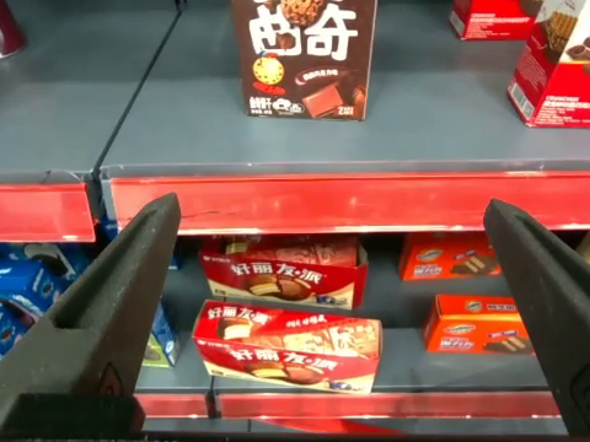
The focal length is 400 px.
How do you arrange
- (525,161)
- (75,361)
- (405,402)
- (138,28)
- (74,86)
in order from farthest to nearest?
1. (405,402)
2. (138,28)
3. (74,86)
4. (525,161)
5. (75,361)

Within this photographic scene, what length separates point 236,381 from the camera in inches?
22.28

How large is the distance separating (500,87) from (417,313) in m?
0.396

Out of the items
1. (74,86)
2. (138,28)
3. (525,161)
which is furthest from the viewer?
(138,28)

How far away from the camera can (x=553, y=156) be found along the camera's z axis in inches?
10.12

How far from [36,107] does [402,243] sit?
0.565 m

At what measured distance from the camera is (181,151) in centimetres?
28.3

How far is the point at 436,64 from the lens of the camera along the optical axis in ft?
1.159

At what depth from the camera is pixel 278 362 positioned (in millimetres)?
513

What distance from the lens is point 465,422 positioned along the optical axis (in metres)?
0.564

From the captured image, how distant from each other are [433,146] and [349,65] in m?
0.079

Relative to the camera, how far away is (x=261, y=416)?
577 millimetres

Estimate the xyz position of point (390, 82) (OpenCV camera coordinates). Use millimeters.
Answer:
(80, -117, 336)

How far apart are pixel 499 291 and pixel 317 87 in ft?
1.700

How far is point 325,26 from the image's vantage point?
10.11 inches

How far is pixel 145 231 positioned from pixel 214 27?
39.8cm

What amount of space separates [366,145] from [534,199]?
0.116 meters

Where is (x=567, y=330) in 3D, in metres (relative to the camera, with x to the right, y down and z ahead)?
(0.057, 0.023, 0.082)

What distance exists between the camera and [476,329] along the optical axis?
534 millimetres

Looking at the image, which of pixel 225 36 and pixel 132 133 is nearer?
pixel 132 133

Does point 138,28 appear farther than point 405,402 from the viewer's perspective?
No

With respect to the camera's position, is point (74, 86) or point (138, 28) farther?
point (138, 28)

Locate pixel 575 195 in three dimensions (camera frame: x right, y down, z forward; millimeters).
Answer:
(184, -17, 256)
